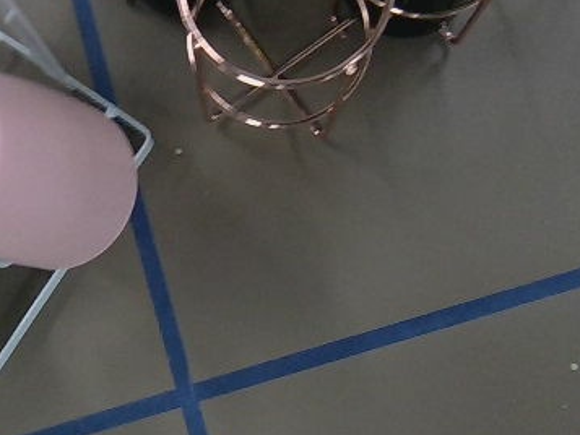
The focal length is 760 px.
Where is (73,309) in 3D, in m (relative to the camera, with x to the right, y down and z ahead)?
(-0.115, 0.049, 0.392)

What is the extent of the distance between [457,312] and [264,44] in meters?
0.177

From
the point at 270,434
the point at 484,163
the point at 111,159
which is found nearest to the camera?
the point at 111,159

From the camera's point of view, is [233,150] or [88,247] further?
[233,150]

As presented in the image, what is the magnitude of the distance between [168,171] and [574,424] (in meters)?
0.249

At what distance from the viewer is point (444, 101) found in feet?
1.384

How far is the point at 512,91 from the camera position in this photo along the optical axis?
1.394 feet

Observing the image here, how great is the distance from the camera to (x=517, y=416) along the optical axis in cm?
40.0

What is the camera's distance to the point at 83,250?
12.69 inches

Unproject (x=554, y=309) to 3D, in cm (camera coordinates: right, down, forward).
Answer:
(13.7, 4.8, 41.0)

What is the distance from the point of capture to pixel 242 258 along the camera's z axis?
40.2cm

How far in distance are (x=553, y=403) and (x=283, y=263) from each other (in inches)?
6.12

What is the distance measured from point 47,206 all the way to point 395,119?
21.1 cm

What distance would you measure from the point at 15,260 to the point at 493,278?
24.5 centimetres

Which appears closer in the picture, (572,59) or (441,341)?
(441,341)

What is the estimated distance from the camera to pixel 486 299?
408mm

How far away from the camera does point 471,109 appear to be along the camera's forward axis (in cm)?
42.2

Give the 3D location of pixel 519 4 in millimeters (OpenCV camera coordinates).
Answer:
(124, -116, 432)

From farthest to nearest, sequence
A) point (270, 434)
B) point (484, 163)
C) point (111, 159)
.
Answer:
point (484, 163)
point (270, 434)
point (111, 159)

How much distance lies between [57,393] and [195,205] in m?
0.124

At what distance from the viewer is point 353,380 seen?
397mm

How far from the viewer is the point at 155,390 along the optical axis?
390 mm

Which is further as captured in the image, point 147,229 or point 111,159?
point 147,229
